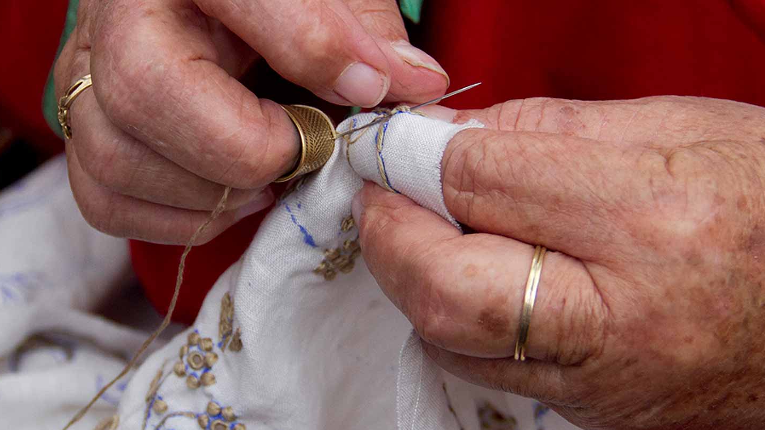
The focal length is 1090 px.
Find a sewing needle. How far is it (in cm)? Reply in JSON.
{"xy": [411, 108], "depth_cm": 21.7}
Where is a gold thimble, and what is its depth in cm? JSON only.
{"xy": [311, 139], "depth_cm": 21.3}
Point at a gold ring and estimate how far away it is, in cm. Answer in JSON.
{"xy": [529, 303], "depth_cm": 18.4}
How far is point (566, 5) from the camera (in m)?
0.25
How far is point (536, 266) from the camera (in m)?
0.19
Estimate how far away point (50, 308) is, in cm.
28.5
